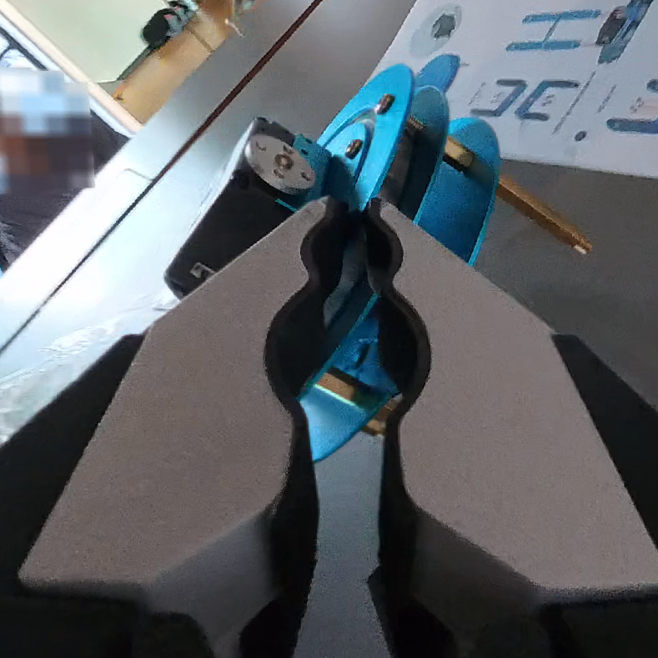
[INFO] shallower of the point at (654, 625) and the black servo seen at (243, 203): point at (654, 625)
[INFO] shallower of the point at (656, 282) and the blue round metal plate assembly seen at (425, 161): blue round metal plate assembly seen at (425, 161)
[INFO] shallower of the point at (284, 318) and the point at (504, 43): point at (284, 318)
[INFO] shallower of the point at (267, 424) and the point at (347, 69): point at (267, 424)
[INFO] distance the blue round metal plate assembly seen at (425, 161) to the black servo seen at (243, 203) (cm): 5
